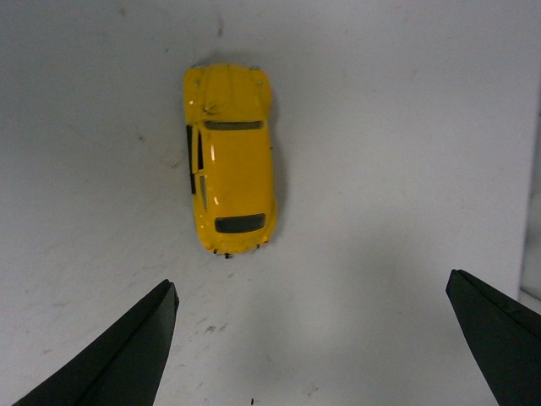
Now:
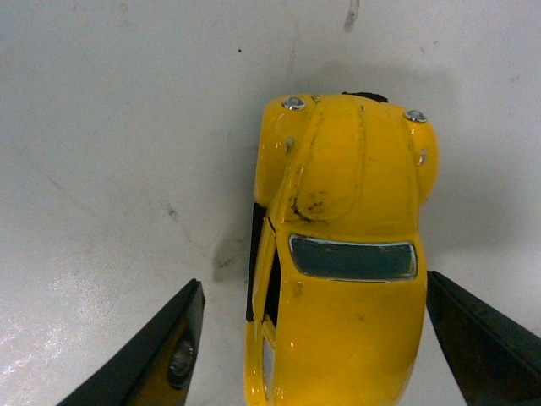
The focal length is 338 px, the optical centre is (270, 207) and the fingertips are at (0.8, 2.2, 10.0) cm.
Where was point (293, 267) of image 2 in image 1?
[206, 129]
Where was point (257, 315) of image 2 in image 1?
[195, 172]
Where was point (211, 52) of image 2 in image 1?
[152, 52]
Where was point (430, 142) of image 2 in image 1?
[263, 77]
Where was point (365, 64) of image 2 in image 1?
[232, 52]
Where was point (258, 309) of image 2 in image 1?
[195, 169]
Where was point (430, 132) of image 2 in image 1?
[262, 73]
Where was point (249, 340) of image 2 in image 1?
[194, 193]
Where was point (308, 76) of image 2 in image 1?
[204, 59]
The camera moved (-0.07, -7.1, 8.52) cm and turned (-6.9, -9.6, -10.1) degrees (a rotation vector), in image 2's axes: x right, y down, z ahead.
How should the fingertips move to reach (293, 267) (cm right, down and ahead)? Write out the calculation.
Match in image 1: (206, 129)
Lens distortion: small
With the camera's turn undone = (206, 129) rotated by (6.9, 9.6, 10.1) degrees = (280, 81)
Disparity in y = 81 - 267 = -186 px
Pixels from centre = 81 - 207 = -126 px
Depth = (focal length · move down - pixels from centre · move ahead) / disparity = (338 · (-7.1) - (-126) · 8.52) / (-186) = (-2399.8 - (-1073.52)) / (-186) = -1326.28 / (-186) = 7.1 cm
Right of the camera = (x - centre x) · depth / focal length = (293 - 270) · 7.1 / 338 = 0.5 cm
Down from the camera = (y - centre y) · depth / focal length = (267 - 207) · 7.1 / 338 = 1.3 cm
Offset = (right, down, depth) - fingertips = (0.5, 1.3, 7.1) - (0.8, 2.2, 10.0) = (-0.3, -0.9, -2.9) cm
Between the fingers? no
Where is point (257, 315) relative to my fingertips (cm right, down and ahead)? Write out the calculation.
Match in image 1: (195, 172)
Lens distortion: small
With the camera's turn undone = (195, 172) rotated by (6.9, 9.6, 10.1) degrees = (262, 124)
Disparity in y = 124 - 315 = -191 px
Pixels from centre = 124 - 207 = -83 px
Depth = (focal length · move down - pixels from centre · move ahead) / disparity = (338 · (-7.1) - (-83) · 8.52) / (-191) = (-2399.8 - (-707.16)) / (-191) = -1692.64 / (-191) = 8.9 cm
Right of the camera = (x - centre x) · depth / focal length = (257 - 270) · 8.9 / 338 = -0.3 cm
Down from the camera = (y - centre y) · depth / focal length = (315 - 207) · 8.9 / 338 = 2.8 cm
Offset = (right, down, depth) - fingertips = (-0.3, 2.8, 8.9) - (0.8, 2.2, 10.0) = (-1.1, 0.6, -1.1) cm
Between the fingers? yes
